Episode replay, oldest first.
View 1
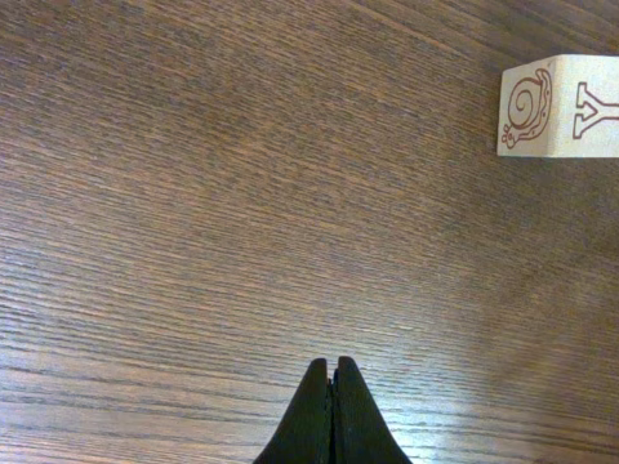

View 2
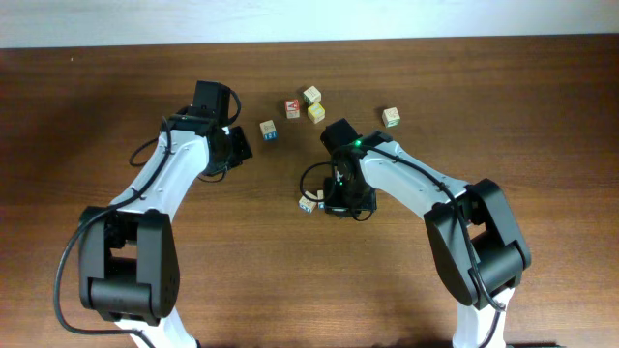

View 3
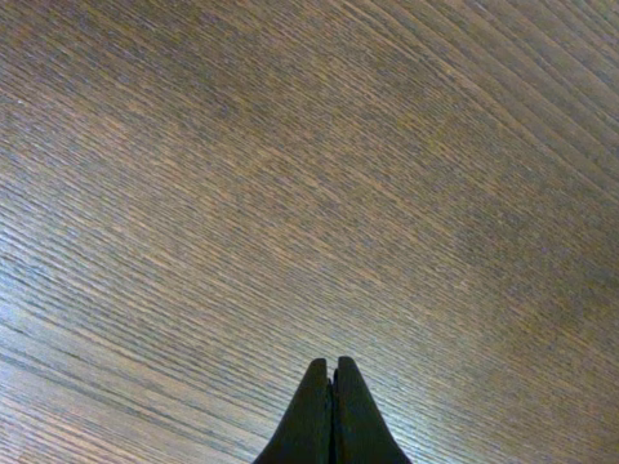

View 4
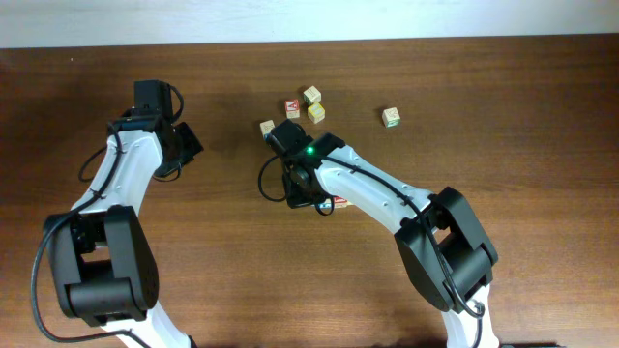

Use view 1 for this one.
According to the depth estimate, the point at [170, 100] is 136 mm from the camera.
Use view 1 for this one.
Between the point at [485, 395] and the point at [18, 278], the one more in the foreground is the point at [18, 278].
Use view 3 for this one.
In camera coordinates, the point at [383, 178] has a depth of 150 mm.
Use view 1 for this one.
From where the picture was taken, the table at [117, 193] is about 139 mm away.
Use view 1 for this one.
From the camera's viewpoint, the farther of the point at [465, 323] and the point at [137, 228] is the point at [465, 323].
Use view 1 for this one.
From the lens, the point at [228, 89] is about 137 mm away.
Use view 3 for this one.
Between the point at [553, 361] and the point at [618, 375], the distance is 32 mm.
